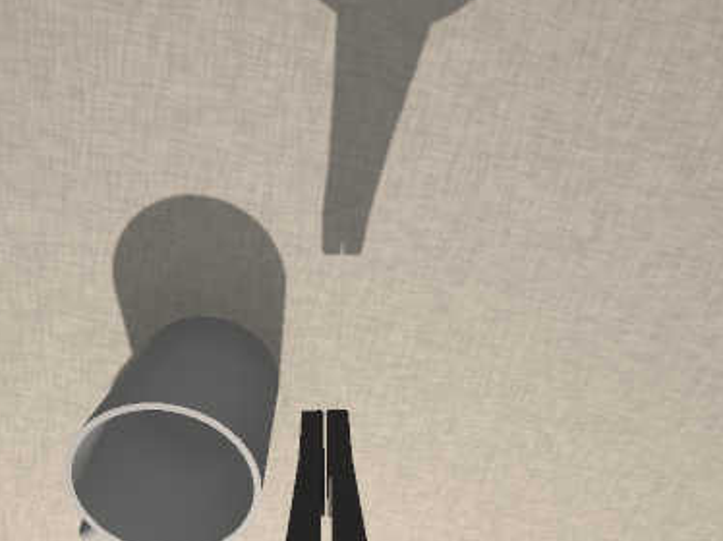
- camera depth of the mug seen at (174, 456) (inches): 9.4
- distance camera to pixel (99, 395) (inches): 10.0
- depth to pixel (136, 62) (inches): 8.2
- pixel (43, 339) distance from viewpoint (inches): 9.5
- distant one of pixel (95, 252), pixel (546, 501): pixel (546, 501)
